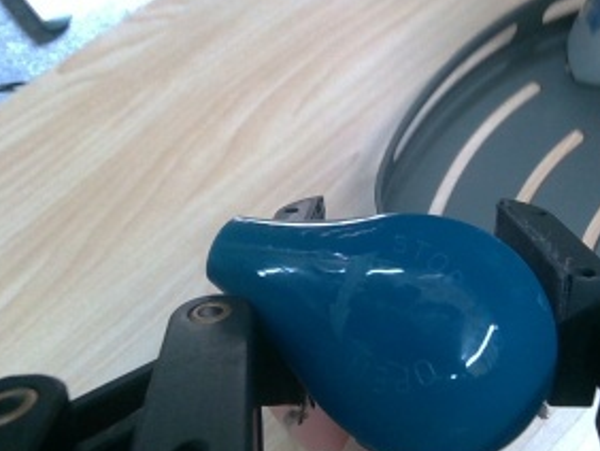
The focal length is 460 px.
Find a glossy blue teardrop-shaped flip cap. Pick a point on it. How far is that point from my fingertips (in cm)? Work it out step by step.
Where the fingertips would meet: at (407, 252), depth ~ 11.4 cm
Glossy blue teardrop-shaped flip cap: at (401, 305), depth ~ 7.3 cm
Forward = object depth - fingertip depth = 7.3 - 11.4 = -4.1 cm
Right of the fingertips ~ -0.4 cm
Down from the fingertips ~ 0.6 cm
Distance = sqrt(forward**2 + right**2 + down**2) = sqrt((-4.1)**2 + (-0.4)**2 + 0.6**2) = 4.2 cm
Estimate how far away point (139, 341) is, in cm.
23.6
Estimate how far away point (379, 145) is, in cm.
27.2
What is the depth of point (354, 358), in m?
0.074
